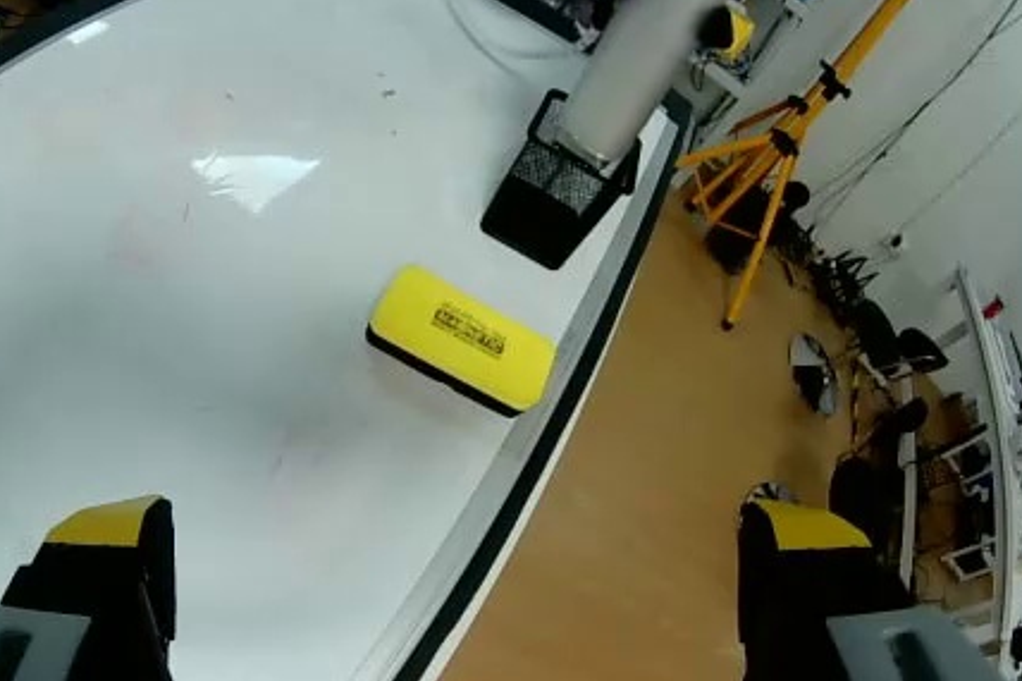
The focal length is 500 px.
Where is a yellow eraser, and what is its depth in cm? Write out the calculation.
Position in the image: (431, 326)
Opposite edges: (380, 297), (544, 386)
Apparent size = sqrt((544 - 380)^2 + (386 - 297)^2) = 187 px
Actual size ≈ 11.0 cm
Depth = focal length * actual size / apparent size = 500 * 11.0 / 187 = 29.4 cm
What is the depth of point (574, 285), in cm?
38.3
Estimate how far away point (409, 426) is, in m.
0.283
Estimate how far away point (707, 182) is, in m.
1.897
